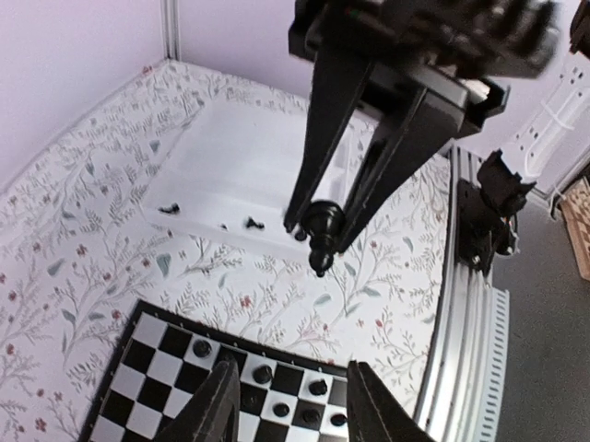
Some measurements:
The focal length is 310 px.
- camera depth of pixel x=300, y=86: 65.9 cm
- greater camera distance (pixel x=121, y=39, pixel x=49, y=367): pixel x=121, y=39
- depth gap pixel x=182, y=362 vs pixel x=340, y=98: 17.9 cm
